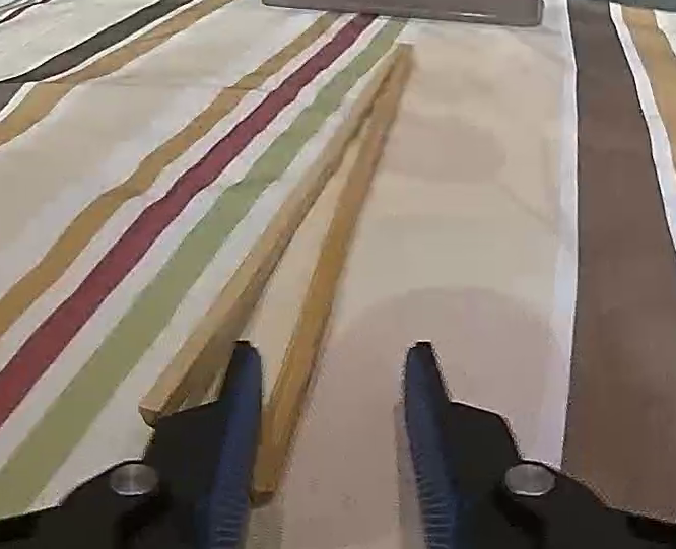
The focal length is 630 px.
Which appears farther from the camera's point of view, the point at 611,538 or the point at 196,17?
the point at 196,17

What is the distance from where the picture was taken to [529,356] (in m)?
0.141

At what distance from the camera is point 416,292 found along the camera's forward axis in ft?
0.523

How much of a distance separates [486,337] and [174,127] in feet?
0.514

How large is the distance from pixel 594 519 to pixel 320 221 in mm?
128

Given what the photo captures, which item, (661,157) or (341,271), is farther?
(661,157)

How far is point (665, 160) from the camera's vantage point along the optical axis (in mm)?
208

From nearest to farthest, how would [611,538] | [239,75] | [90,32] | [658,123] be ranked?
1. [611,538]
2. [658,123]
3. [239,75]
4. [90,32]

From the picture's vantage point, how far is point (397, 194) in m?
0.196

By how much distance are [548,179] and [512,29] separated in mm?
171

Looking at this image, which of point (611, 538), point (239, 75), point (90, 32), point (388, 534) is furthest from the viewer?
point (90, 32)

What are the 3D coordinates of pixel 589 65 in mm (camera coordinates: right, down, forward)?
(129, -104, 288)

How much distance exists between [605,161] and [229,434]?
172 millimetres

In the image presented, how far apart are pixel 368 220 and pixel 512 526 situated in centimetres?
12.0

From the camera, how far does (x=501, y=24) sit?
33.8 centimetres

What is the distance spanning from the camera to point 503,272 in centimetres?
16.4

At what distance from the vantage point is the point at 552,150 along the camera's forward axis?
0.708 ft

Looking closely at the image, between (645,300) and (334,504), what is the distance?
9.7 centimetres

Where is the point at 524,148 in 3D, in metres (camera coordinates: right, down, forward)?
(0.068, -0.045, 0.218)

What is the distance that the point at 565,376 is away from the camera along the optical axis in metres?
0.135

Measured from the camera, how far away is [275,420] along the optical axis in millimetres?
129

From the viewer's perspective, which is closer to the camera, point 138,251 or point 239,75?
point 138,251

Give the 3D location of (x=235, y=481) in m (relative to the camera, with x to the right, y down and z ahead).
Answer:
(-0.015, 0.032, 0.091)
